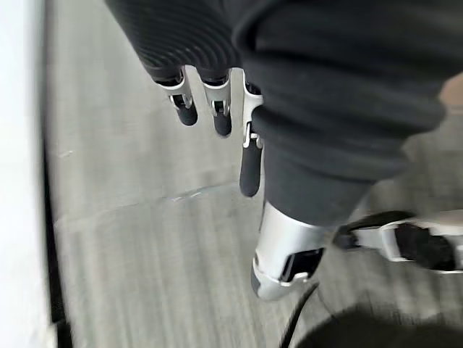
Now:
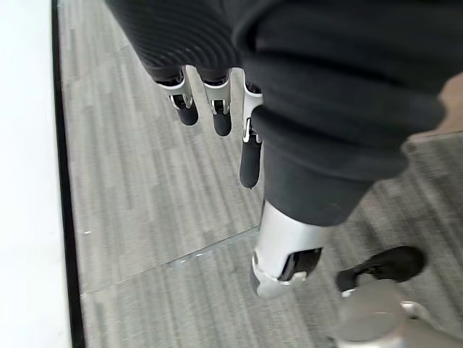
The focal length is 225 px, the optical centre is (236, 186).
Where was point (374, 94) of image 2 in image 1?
on the gripper
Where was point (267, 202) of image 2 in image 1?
on the gripper
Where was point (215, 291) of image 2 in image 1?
[207, 232]
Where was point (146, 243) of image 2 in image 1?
[134, 176]
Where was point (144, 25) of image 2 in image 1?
on the gripper
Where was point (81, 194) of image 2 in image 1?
[55, 111]
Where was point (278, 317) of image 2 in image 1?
hidden
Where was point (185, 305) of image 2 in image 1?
[174, 242]
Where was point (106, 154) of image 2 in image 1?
[89, 68]
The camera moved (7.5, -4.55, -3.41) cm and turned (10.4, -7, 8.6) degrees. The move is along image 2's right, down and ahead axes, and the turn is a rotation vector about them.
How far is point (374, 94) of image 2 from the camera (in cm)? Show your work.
Match in image 1: it moves with the camera, so can't triangulate
Estimated depth ≈ 4.7 cm
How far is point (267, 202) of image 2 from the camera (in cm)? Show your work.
Match in image 1: it moves with the camera, so can't triangulate
Estimated depth ≈ 7.8 cm
